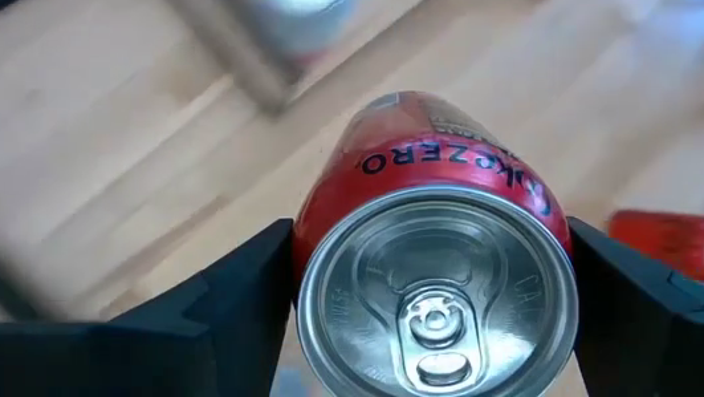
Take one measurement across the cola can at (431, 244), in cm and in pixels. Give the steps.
Physical span ≈ 5.3 cm
Edge pixels: (294, 244), (569, 244)
Apparent span = 569 − 294 = 275 px
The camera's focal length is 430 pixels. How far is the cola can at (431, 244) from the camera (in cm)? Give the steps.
Distance = focal length × physical span / apparent span = 430 × 5.3 / 275 = 8.3 cm
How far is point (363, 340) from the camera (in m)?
0.083
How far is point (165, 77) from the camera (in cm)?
37.9
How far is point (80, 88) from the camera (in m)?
0.362
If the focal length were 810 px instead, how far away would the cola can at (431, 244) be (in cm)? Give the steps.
Distance = focal length × physical span / apparent span = 810 × 5.3 / 275 = 15.6 cm
